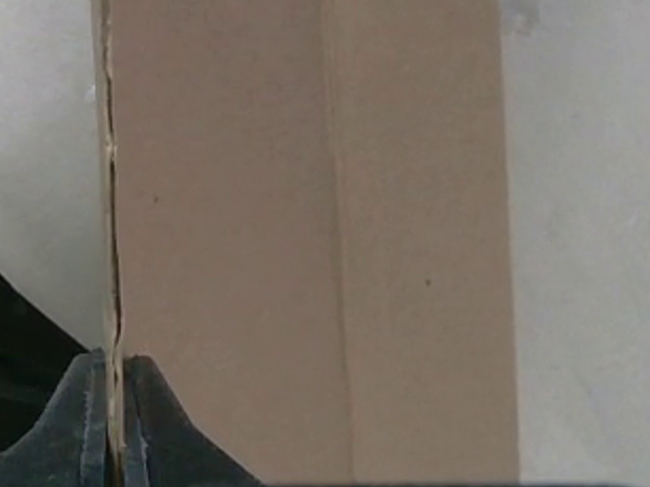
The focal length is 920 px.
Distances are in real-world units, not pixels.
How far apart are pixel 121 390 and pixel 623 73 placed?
0.304 meters

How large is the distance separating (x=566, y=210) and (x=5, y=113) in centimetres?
21.2

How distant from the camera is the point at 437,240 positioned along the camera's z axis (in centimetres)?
27.6

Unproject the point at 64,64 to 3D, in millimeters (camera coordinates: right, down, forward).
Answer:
(-95, -66, 324)

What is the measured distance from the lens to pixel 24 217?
0.319 m

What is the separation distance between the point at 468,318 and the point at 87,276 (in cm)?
13.3

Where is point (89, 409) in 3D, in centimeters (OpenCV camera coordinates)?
(-2.9, 2.0, 11.1)

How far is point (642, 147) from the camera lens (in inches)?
14.84

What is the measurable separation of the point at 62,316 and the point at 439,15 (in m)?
0.164

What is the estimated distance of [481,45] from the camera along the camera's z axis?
11.00 inches

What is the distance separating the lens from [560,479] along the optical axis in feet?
1.196

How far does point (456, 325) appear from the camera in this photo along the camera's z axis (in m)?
0.280

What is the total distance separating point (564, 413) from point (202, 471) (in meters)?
0.293

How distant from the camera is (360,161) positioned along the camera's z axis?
263 millimetres

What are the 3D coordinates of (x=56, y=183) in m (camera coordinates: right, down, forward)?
(-0.097, -0.022, 0.323)

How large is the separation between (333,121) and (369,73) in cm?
1.8

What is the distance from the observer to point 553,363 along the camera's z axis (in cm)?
36.5

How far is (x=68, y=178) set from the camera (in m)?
0.324
